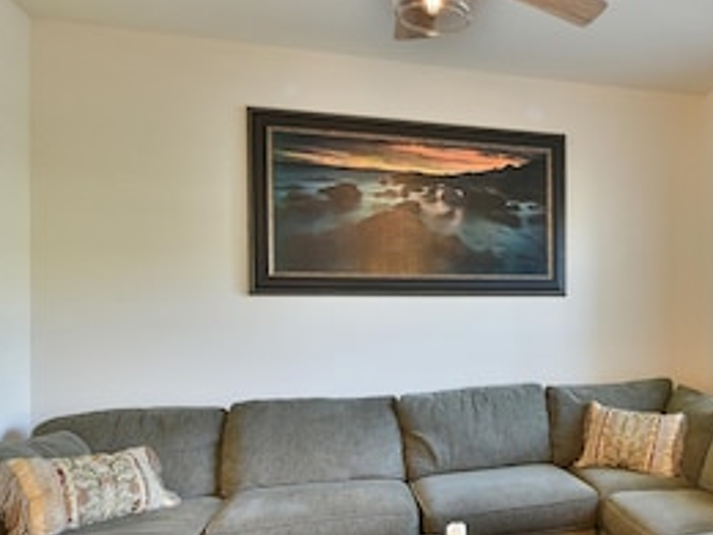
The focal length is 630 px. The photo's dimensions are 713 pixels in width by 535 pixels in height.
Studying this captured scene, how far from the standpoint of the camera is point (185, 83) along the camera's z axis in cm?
359

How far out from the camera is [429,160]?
3.52 metres

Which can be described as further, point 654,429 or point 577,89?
point 577,89

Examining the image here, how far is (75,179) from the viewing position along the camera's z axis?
3569mm

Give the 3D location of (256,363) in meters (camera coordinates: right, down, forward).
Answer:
(-0.43, 0.50, 3.54)

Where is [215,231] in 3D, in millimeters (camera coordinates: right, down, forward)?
(-615, -170, 3563)

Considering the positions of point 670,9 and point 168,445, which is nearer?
point 670,9

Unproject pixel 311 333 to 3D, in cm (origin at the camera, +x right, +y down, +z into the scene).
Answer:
(-17, 35, 354)

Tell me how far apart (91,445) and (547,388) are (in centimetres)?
216

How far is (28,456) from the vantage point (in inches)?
112

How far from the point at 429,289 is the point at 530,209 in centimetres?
75

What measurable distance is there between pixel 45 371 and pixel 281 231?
4.03 feet

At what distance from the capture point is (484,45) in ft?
10.5

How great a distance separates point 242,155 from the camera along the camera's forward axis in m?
3.57

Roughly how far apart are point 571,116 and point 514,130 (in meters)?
0.39

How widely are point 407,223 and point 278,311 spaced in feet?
2.65

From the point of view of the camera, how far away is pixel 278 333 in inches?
140

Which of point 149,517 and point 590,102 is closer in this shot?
point 149,517

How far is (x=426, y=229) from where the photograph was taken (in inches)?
139

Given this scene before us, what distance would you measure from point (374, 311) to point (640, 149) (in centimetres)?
190

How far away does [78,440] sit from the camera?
3.15 meters
